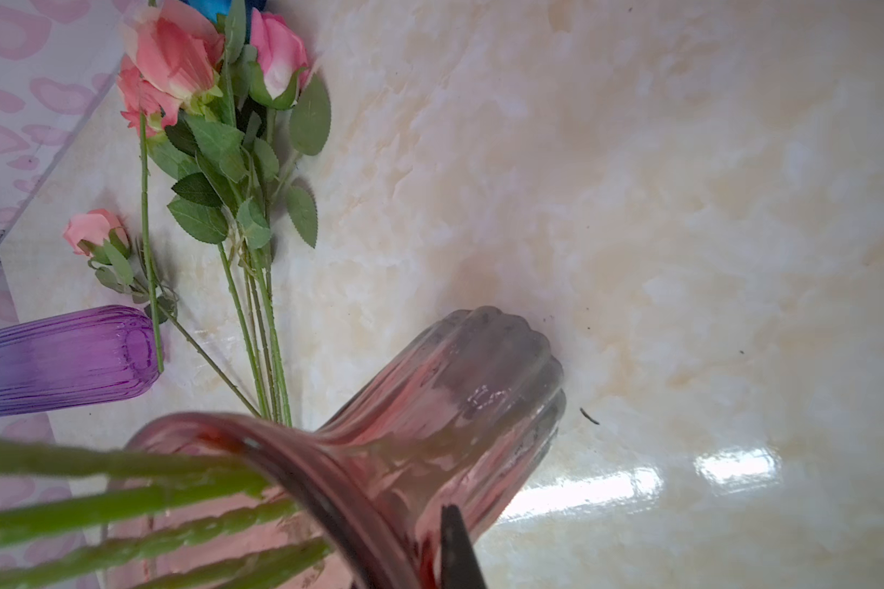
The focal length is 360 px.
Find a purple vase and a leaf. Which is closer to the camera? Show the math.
Purple vase: pixel (72, 359), depth: about 36.3 cm
Leaf: pixel (310, 115), depth: about 29.9 cm
Comparison: 29.9 < 36.3
Closer to the camera: leaf
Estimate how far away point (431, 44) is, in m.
0.257
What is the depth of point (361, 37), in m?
0.279
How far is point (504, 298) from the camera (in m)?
0.255
